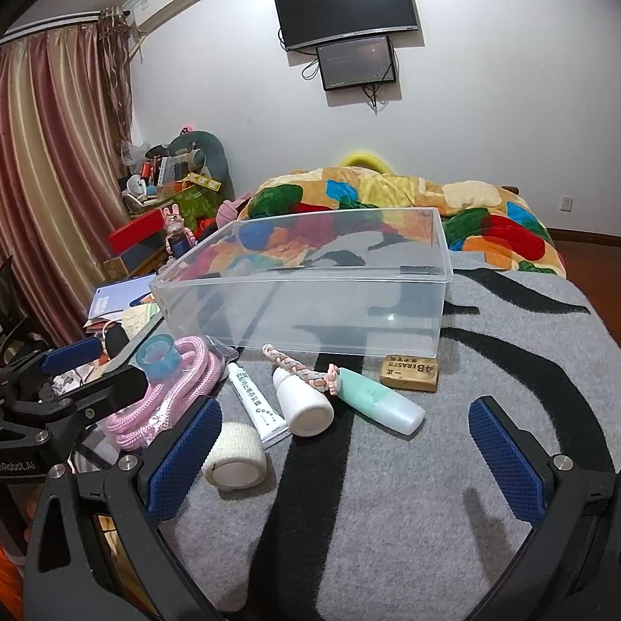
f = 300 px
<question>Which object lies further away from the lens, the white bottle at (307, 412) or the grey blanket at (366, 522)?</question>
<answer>That's the white bottle.</answer>
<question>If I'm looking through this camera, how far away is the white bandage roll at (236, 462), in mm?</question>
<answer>About 133 millimetres from the camera.</answer>
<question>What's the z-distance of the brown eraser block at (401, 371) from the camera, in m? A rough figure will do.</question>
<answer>Approximately 0.20 metres.</answer>
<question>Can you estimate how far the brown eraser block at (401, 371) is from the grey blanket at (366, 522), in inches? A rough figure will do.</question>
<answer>Estimated: 4 inches.</answer>
